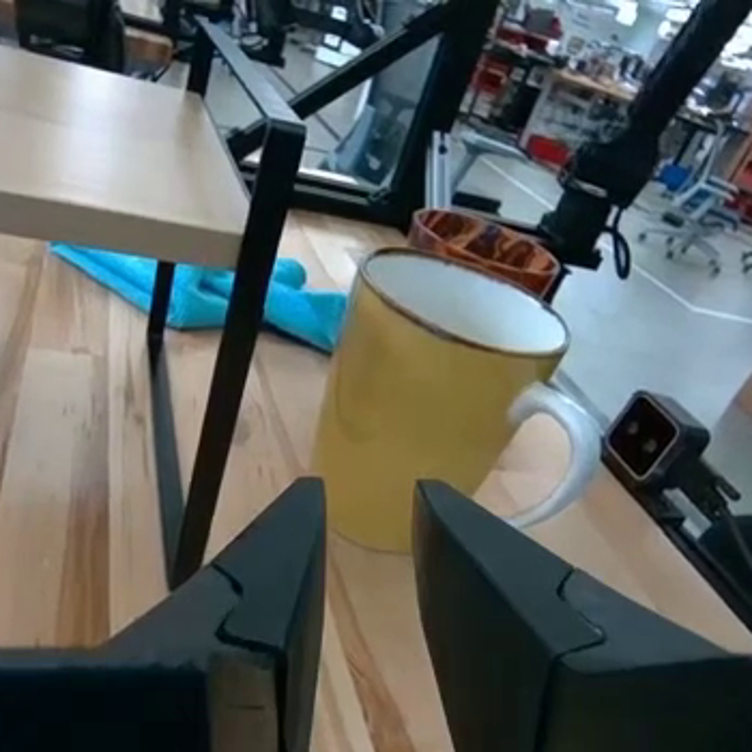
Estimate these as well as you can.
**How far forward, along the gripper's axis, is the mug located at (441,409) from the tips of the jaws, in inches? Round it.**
Still 6 inches.

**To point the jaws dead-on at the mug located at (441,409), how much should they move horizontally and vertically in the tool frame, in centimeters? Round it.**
The gripper should go 4 centimeters to the right and 5 centimeters down.

